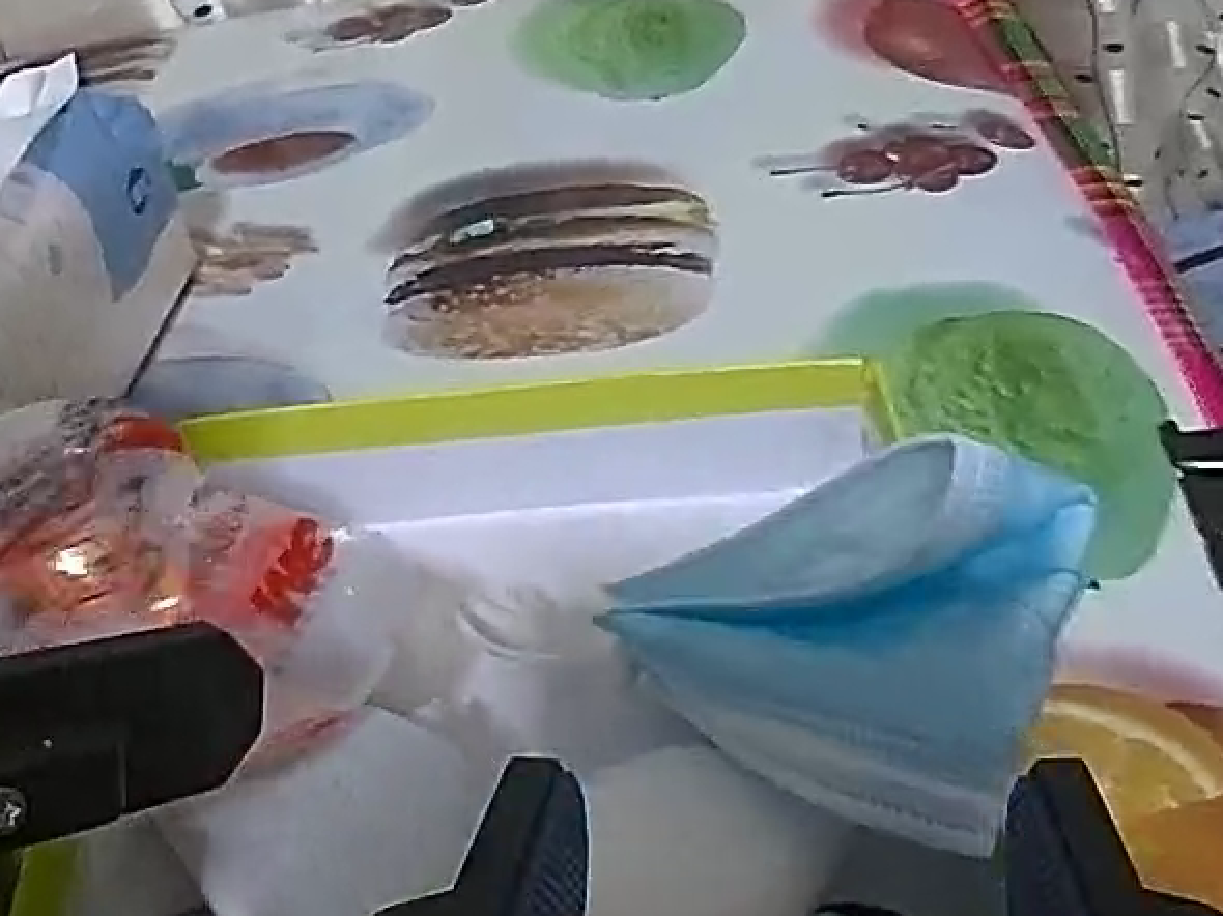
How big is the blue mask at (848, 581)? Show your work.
True size ~ 5.1 cm
Edge pixels: (777, 787), (896, 446)
Apparent size = sqrt((896 - 777)**2 + (787 - 446)**2) = 361 px
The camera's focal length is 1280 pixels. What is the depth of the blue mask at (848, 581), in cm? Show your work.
Depth = focal length * true size / apparent size = 1280 * 5.1 / 361 = 18.1 cm
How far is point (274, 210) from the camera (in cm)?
37.6
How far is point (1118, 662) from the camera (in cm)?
24.1
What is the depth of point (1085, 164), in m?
0.386
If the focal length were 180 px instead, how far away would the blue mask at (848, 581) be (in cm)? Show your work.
Depth = focal length * true size / apparent size = 180 * 5.1 / 361 = 2.5 cm
